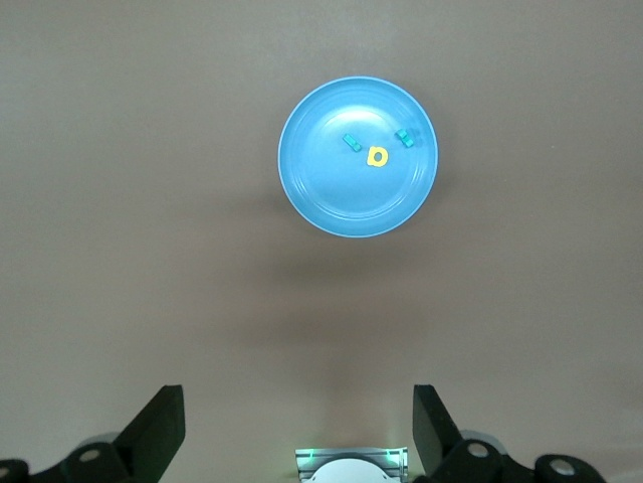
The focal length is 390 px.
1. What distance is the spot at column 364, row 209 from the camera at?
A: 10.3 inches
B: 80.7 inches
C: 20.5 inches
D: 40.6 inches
C: 20.5 inches
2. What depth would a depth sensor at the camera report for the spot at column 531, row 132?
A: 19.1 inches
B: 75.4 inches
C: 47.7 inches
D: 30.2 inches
A: 19.1 inches
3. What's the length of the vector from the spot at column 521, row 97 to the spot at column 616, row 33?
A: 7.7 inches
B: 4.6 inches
B: 4.6 inches
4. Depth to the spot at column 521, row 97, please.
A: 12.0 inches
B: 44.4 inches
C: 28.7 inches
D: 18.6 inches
D: 18.6 inches
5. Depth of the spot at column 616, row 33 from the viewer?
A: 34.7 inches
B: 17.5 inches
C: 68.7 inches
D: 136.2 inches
B: 17.5 inches
